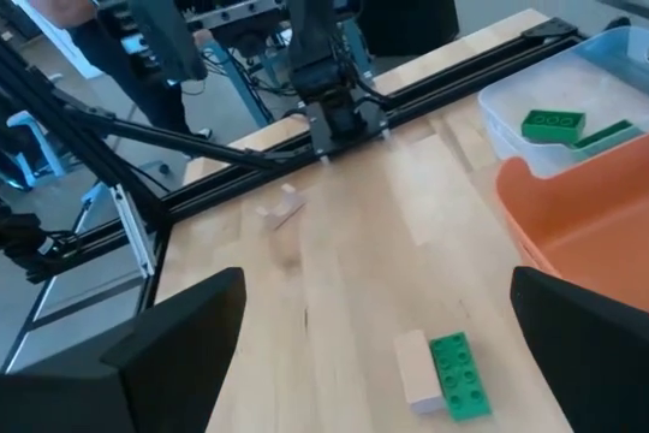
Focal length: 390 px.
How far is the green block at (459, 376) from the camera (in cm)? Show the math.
Real size ≈ 3.0 cm
Opposite edges: (440, 383), (476, 371)
Size in the image = √((476 − 440)² + (383 − 371)²) = 38 px
Depth = focal length × real size ÷ size in the image = 390 × 3.0 ÷ 38 = 30.8 cm
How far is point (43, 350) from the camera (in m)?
1.816
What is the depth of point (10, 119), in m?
1.955
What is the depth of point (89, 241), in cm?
70.3
